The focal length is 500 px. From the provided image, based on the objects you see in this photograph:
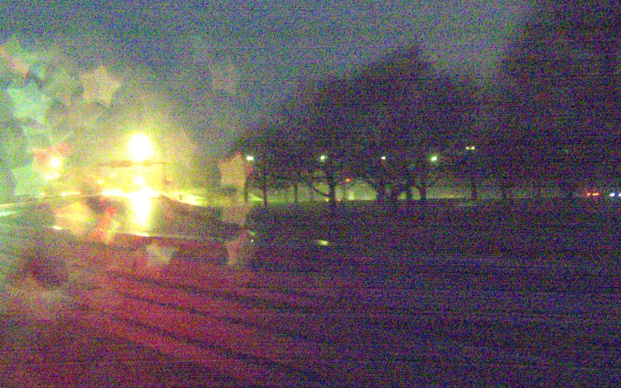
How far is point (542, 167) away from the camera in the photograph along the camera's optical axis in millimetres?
18699

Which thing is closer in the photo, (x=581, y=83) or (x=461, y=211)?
(x=581, y=83)

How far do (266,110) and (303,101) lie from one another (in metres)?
4.17

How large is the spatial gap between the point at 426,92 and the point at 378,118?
4.13 m

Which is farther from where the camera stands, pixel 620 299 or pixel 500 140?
pixel 500 140

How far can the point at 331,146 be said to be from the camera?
30247mm

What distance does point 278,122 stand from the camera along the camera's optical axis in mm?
45311

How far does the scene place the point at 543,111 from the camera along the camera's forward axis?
798 inches

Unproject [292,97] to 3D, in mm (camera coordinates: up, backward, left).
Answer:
(8029, -43047, 1639)

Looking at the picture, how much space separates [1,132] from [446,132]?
70107 millimetres

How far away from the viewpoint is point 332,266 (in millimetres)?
10794

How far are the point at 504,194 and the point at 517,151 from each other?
4140 cm

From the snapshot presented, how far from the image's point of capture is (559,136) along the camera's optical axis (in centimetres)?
1840

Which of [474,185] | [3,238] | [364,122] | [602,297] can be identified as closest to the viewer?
[3,238]

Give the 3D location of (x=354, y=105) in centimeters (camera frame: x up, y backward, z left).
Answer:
(507, -3000, -257)

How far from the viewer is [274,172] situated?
136ft

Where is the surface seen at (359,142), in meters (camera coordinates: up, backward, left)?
(2.82, -28.77, -2.74)

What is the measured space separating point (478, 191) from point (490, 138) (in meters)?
29.7

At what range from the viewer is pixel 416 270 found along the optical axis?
34.2ft

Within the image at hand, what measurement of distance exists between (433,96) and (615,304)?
20.3 metres

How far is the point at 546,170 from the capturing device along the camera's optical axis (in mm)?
17364

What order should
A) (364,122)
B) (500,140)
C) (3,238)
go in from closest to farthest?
1. (3,238)
2. (500,140)
3. (364,122)

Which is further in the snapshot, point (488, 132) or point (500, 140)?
point (488, 132)
